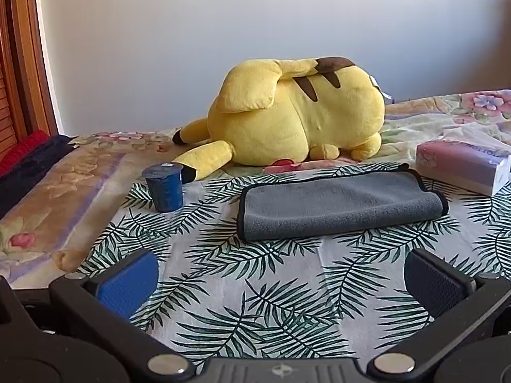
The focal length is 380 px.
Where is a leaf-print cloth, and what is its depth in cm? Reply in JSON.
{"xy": [259, 301], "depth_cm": 38.5}
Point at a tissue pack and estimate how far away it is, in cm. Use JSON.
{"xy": [464, 166], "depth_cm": 57.2}
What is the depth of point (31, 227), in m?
0.546
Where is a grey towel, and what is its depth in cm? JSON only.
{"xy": [340, 209], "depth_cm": 54.2}
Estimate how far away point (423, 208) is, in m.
0.499
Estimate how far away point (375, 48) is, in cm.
174.8
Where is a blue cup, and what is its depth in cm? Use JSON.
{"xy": [163, 186], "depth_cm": 57.9}
